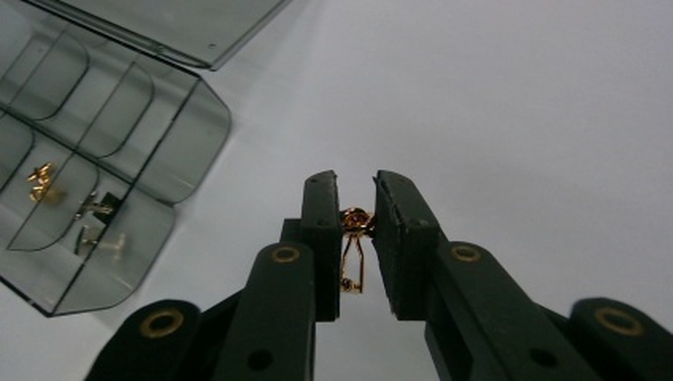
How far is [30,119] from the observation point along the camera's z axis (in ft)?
0.701

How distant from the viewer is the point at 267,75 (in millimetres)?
207

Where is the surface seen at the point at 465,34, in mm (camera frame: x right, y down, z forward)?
(73, -88, 193)

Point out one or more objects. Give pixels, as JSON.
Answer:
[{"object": "clip-back earring", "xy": [353, 246]}]

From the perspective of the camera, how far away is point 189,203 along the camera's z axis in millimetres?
194

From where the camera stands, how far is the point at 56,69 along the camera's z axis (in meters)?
0.233

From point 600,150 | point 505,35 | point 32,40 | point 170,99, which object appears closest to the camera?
point 600,150

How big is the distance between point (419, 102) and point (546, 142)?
0.066m

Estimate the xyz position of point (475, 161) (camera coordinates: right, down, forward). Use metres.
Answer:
(0.071, -0.015, 0.174)

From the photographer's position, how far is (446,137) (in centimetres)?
17.9

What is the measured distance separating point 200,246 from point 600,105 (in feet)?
0.716

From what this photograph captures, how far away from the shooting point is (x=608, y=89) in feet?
0.564

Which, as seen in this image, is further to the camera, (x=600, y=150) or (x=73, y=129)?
(x=73, y=129)

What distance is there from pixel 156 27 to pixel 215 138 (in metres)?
0.098

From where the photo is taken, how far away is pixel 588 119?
0.558 ft

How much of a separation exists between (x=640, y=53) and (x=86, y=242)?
0.313 metres

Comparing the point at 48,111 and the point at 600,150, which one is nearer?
the point at 600,150

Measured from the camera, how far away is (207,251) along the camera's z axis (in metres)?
0.185
